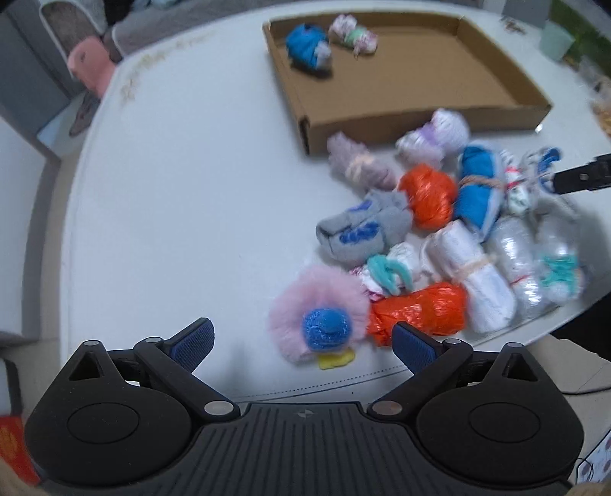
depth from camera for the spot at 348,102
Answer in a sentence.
From where the picture was taken, the spot at 348,102 is about 28.3 centimetres away.

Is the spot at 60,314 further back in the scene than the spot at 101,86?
Nope.

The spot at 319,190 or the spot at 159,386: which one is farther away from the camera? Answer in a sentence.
Out of the spot at 319,190 and the spot at 159,386, the one further from the camera is the spot at 319,190.

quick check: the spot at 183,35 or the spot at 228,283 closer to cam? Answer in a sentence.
Of the spot at 183,35 and the spot at 228,283, the camera is closer to the spot at 228,283.

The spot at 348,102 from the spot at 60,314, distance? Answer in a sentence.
From the spot at 348,102 to the spot at 60,314 it is 39.5 centimetres.

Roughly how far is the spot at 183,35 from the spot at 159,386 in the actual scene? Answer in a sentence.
A straight line from the spot at 183,35 to the spot at 159,386 would be 59.5 centimetres long.

